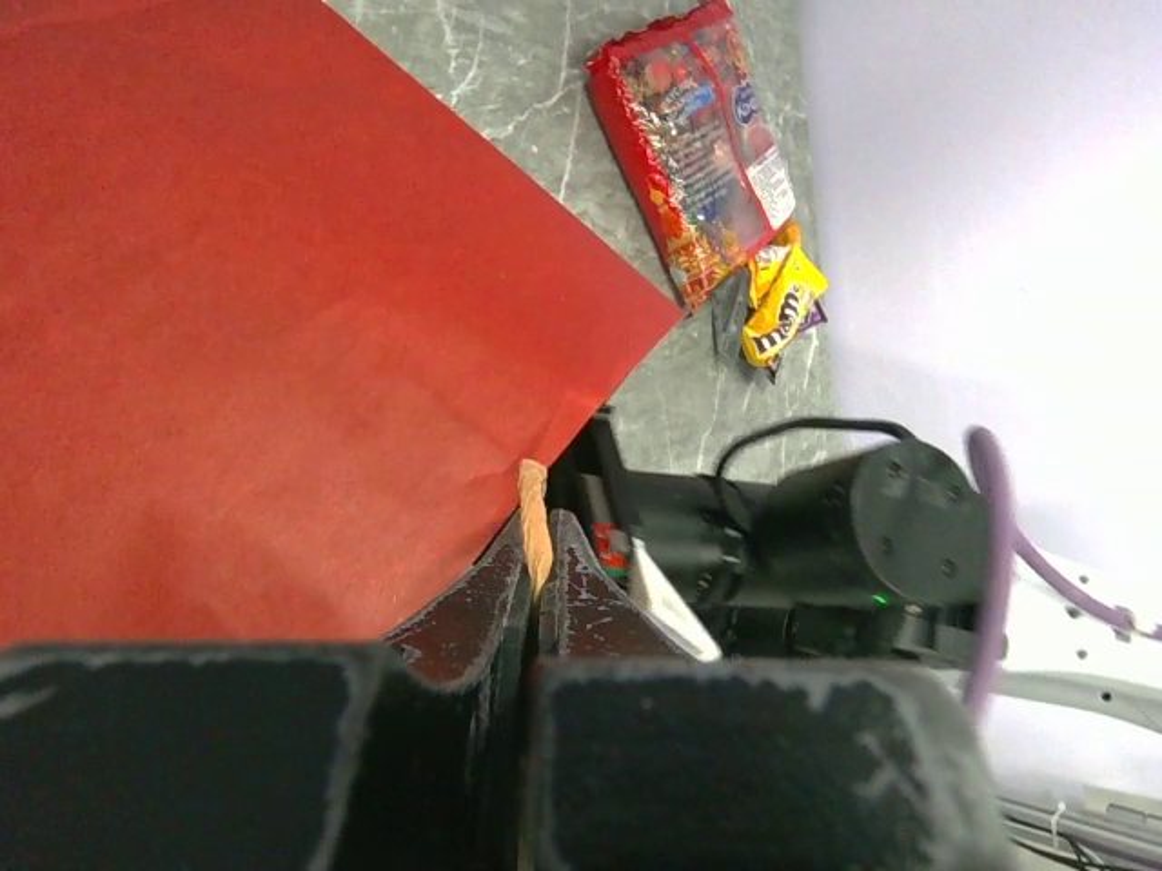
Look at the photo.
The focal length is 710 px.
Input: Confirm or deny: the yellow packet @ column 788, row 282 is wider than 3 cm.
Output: Yes
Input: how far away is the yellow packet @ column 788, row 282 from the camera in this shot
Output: 67.0 cm from the camera.
